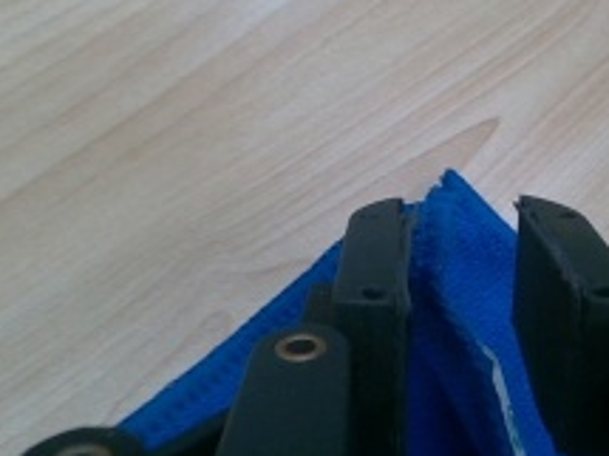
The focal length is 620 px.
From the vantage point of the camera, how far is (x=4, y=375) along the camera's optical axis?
15.1cm

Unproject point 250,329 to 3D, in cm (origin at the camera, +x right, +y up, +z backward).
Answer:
(-1.2, -2.4, -14.8)

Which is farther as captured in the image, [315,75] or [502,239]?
[315,75]

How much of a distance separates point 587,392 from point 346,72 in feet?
0.443

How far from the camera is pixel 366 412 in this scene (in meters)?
0.079

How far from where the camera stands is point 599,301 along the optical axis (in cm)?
7.0

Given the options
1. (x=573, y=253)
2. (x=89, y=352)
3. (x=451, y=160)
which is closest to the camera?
(x=573, y=253)

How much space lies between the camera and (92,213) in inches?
6.62

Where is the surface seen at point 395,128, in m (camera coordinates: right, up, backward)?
(0.027, 0.029, -0.180)

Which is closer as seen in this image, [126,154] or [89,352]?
[89,352]

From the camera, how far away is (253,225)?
0.547 feet

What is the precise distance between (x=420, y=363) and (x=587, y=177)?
0.270 feet

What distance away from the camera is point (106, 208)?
0.169 metres

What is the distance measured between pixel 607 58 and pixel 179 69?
0.138 meters

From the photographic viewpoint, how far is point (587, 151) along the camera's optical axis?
177 mm

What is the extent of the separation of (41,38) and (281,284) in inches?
4.11

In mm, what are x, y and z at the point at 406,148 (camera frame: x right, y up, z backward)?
(30, 23, -177)

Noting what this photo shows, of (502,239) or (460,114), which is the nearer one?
(502,239)

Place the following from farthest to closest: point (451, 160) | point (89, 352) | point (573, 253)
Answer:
1. point (451, 160)
2. point (89, 352)
3. point (573, 253)

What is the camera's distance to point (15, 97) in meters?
0.183

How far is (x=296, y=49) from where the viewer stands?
0.627 feet
